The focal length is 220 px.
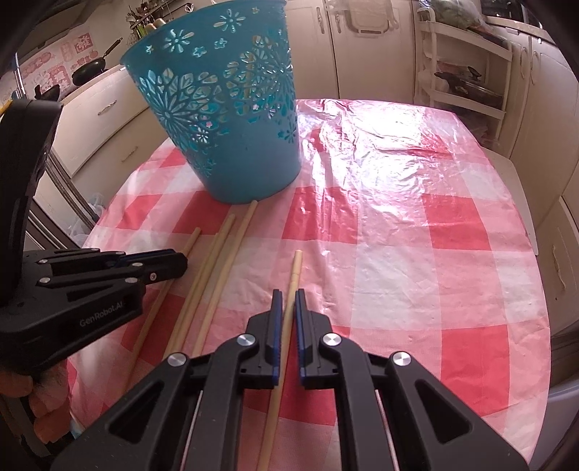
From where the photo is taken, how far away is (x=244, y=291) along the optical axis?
0.142 m

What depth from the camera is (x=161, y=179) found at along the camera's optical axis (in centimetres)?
25.5

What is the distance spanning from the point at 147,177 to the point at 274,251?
9.87 inches

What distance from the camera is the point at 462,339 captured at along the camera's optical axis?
9.2 centimetres

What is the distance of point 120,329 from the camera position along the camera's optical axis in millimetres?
135

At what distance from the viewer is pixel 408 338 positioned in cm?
10.3

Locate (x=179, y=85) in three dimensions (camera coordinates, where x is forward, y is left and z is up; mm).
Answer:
(96, 66, 94)

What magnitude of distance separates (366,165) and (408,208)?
0.063 meters

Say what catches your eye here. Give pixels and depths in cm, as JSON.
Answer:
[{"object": "checked tablecloth", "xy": [416, 225], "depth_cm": 14.6}]

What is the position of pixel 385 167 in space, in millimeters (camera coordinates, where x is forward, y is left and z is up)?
(188, -91, 71)

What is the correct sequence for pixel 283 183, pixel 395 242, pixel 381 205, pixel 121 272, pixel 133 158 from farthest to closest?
pixel 133 158 → pixel 283 183 → pixel 381 205 → pixel 395 242 → pixel 121 272

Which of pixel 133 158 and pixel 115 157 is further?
pixel 133 158

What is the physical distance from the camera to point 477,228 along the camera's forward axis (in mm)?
131

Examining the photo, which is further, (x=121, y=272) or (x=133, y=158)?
(x=133, y=158)

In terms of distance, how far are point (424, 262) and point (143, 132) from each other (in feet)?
4.929

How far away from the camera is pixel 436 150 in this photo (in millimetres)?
193

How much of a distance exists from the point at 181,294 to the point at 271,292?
0.230ft

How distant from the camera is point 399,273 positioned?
128mm
